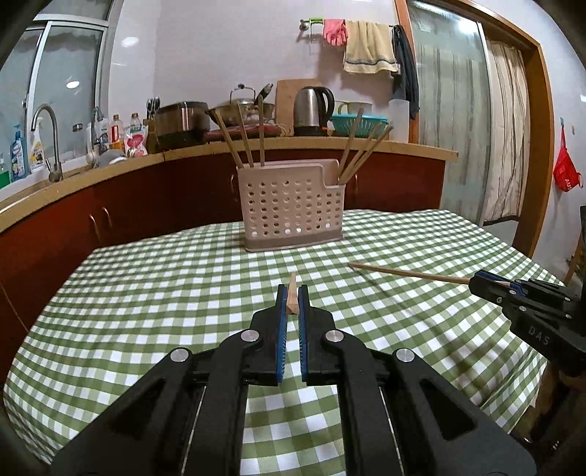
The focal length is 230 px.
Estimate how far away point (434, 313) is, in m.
0.230
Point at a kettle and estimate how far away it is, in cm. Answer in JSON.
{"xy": [312, 116], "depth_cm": 83.7}
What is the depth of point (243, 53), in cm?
102.3
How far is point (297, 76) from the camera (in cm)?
105.8
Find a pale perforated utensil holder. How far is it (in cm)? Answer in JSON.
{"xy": [292, 202], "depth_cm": 36.8}
